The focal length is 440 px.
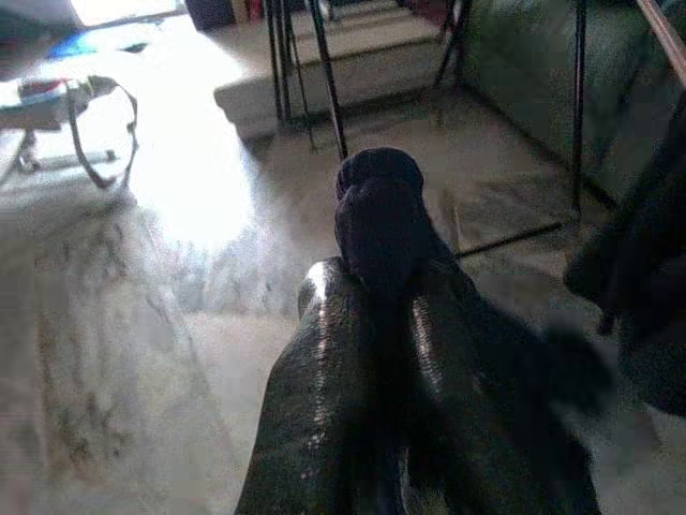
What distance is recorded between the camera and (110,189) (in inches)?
51.87

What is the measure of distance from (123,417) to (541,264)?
924mm

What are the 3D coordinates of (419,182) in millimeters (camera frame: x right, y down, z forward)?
(15, -16, 92)

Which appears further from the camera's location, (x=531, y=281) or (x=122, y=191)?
(x=122, y=191)

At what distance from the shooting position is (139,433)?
31.00 inches

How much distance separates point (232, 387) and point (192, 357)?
0.116m

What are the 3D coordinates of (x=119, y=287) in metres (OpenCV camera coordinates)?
(-0.541, 0.070, 1.033)

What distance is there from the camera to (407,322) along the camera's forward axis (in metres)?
0.070

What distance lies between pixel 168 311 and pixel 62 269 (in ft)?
1.130

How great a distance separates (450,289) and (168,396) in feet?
2.886

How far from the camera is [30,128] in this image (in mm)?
1141

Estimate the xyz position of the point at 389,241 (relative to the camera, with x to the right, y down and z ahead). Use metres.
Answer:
(0.008, -0.003, 0.078)

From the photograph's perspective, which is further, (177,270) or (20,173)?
(20,173)

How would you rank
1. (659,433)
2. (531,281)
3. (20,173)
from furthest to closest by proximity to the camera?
(20,173) > (531,281) > (659,433)

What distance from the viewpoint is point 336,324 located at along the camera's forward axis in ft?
0.221

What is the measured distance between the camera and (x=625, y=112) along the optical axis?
0.948 m

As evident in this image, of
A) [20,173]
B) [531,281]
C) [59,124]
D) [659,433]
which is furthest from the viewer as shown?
[20,173]

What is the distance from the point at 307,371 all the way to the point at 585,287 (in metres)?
0.779

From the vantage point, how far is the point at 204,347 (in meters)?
0.902

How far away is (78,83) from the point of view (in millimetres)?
1216

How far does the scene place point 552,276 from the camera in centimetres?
96.1

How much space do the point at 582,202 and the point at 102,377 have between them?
1.196 m
